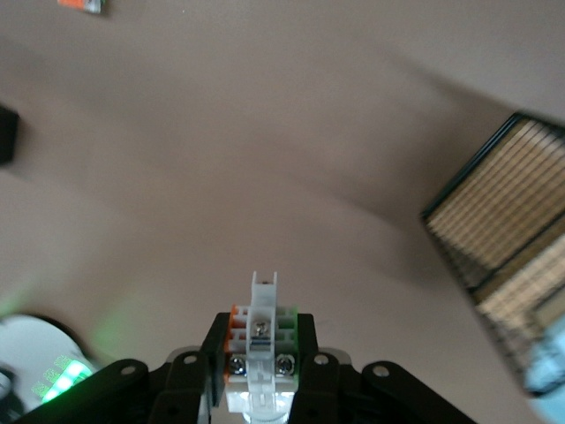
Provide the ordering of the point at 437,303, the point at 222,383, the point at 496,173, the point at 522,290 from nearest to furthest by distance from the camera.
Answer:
the point at 222,383, the point at 522,290, the point at 496,173, the point at 437,303

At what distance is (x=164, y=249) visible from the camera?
490 millimetres

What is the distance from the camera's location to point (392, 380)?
10.5 centimetres

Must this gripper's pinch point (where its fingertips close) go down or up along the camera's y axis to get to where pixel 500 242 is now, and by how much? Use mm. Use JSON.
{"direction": "up", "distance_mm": 38}

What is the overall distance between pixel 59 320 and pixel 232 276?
329 mm

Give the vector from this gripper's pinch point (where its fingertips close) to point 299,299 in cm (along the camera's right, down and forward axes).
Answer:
(3.2, 6.2, 34.6)

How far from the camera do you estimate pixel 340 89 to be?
1.221ft

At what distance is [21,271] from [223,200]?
36.3 cm

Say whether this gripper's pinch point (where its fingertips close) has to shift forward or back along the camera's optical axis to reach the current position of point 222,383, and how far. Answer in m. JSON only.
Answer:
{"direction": "back", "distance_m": 0.030}

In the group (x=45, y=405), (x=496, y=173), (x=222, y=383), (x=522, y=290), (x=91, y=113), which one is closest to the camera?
(x=45, y=405)

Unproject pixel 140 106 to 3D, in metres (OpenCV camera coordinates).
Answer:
(-0.169, -0.128, 0.398)

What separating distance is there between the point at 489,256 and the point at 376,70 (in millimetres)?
218

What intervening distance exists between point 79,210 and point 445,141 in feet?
1.584

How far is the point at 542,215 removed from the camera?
0.938 ft

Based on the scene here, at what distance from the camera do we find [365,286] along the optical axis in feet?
1.606

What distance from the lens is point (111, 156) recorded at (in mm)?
431

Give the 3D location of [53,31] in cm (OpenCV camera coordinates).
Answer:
(-25.2, -20.0, 36.9)

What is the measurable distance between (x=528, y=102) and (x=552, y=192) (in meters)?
0.127

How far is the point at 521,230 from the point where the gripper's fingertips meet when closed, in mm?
261

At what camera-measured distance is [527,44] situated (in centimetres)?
33.8

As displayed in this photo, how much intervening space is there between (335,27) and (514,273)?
284 mm

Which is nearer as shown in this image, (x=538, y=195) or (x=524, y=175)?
(x=538, y=195)

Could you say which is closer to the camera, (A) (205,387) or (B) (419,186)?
(A) (205,387)

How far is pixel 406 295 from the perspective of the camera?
1.608 feet

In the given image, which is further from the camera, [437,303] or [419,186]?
[437,303]

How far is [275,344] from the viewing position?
134 mm

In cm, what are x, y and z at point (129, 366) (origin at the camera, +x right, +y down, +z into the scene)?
(-5.1, 4.9, 11.0)
